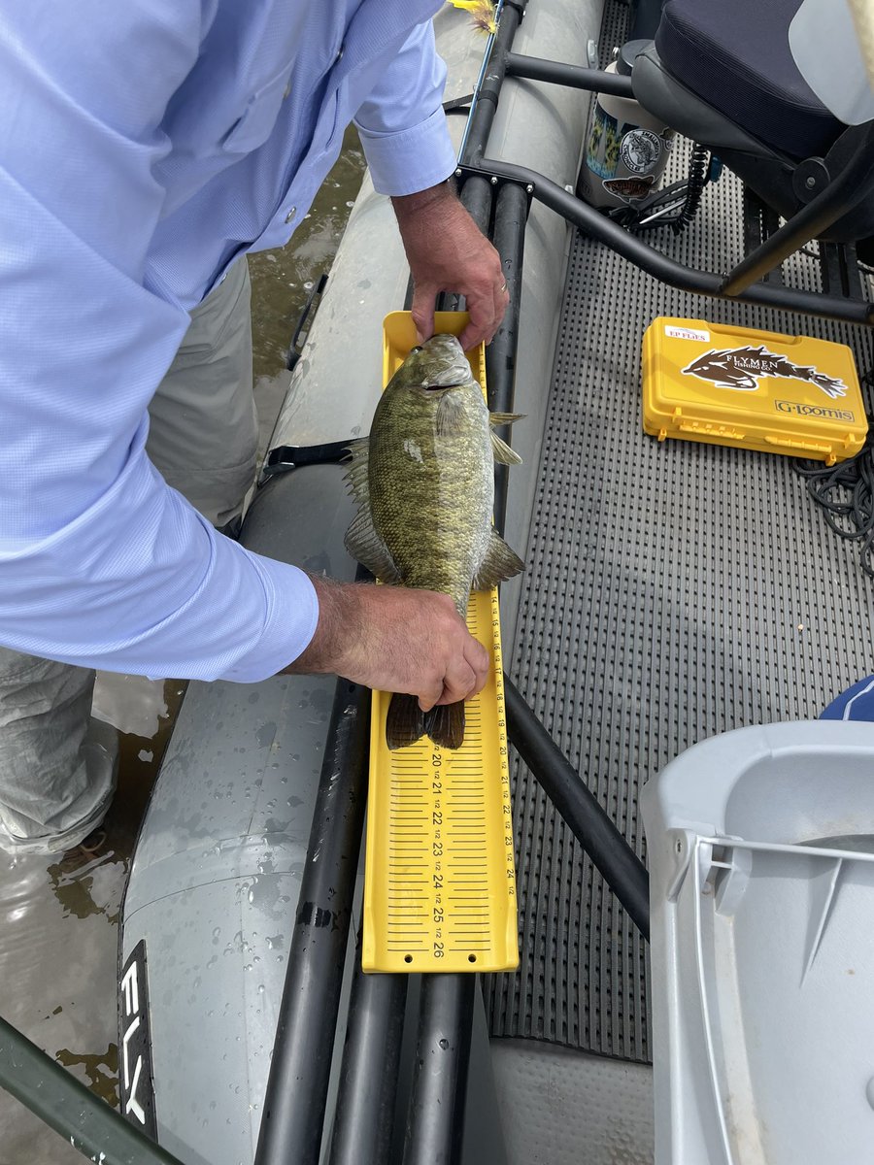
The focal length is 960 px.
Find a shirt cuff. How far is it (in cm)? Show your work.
Location: (279, 622)
Opposite edges: (257, 682), (296, 566)
Size in pixels = sqrt((296 - 257)^2 + (682 - 566)^2) = 122 px
Real size: about 10.5 cm
Distance from the camera = focal length * real size / size in pixels = 960 * 10.5 / 122 = 82.6 cm
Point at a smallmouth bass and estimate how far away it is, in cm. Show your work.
Location: (430, 502)
Opposite edges: (430, 736), (433, 338)
Size in pixels = sqrt((433 - 430)^2 + (736 - 338)^2) = 398 px
Real size: about 46.0 cm
Distance from the camera = focal length * real size / size in pixels = 960 * 46.0 / 398 = 111.0 cm
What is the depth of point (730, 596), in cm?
146.8
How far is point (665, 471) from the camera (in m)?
1.59
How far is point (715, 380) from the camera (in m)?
1.57
